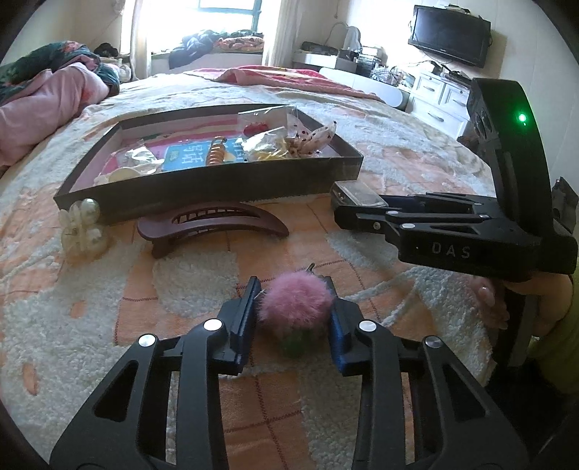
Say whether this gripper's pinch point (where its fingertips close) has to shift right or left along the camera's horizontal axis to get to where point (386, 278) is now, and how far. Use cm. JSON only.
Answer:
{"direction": "right", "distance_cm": 6.5}

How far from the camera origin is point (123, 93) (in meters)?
0.681

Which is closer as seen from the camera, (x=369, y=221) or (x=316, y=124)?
(x=369, y=221)

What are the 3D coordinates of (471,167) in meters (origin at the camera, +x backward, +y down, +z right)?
(-0.451, -0.178, 0.513)

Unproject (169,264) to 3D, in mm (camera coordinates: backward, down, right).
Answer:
(-128, 22, -77)

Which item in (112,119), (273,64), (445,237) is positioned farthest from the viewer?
(273,64)

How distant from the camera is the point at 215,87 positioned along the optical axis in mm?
578

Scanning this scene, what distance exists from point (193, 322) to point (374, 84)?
211.4 centimetres

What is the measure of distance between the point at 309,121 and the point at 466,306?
11.79 inches

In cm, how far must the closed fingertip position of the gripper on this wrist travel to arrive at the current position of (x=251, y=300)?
3.8

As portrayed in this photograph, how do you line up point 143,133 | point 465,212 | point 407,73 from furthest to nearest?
point 407,73 > point 143,133 > point 465,212

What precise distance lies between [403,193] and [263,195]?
0.166 meters

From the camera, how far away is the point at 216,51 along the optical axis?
1903 millimetres

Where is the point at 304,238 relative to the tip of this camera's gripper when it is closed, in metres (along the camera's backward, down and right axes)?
(-0.033, -0.029, 0.012)

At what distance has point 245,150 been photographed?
8.64 inches

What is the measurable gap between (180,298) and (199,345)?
0.055m

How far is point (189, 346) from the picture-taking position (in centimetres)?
6.5

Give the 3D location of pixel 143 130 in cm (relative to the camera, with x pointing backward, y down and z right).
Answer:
(-28.0, -16.3, -23.6)

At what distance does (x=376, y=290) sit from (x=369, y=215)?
50 millimetres

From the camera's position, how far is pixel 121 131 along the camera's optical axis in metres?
0.260

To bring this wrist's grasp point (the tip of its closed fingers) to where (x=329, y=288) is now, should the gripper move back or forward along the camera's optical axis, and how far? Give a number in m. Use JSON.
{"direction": "back", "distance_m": 0.024}

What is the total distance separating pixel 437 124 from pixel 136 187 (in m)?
1.762

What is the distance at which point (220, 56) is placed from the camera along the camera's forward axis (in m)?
1.964

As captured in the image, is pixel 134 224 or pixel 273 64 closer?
pixel 134 224

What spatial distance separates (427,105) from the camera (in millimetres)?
1229

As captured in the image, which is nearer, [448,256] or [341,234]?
[448,256]

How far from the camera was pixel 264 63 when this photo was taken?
2187mm
